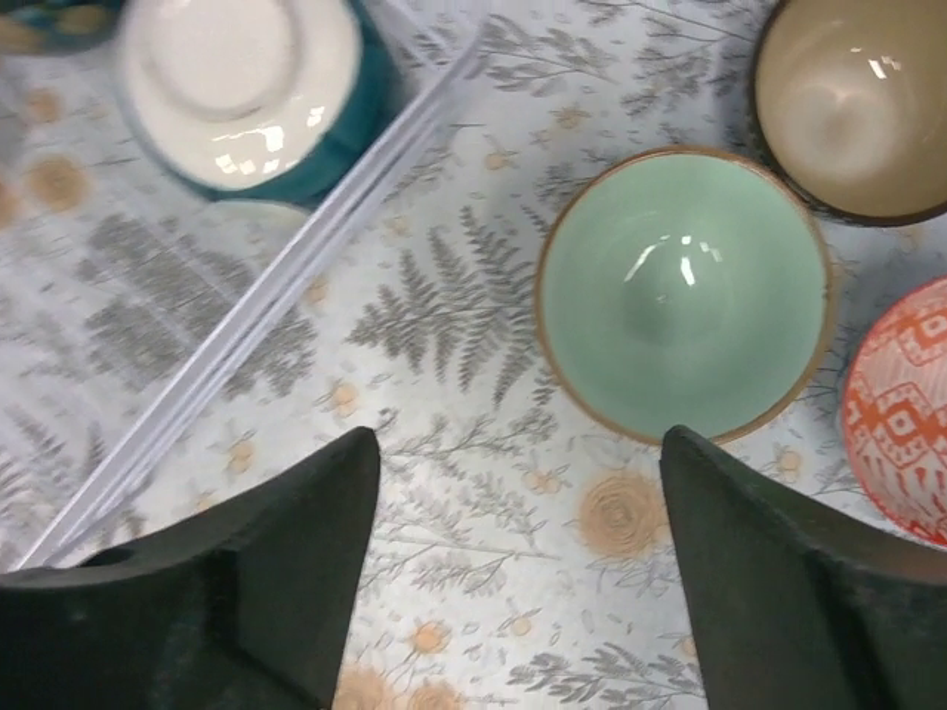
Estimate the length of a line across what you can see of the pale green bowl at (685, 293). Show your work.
Real span ~ 11.8 cm
Edges: (536, 298), (830, 292)
Apparent span = sqrt((830 - 536)**2 + (298 - 292)**2) = 294 px
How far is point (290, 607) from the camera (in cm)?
9.5
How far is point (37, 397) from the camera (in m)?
0.330
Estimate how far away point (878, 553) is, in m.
0.075
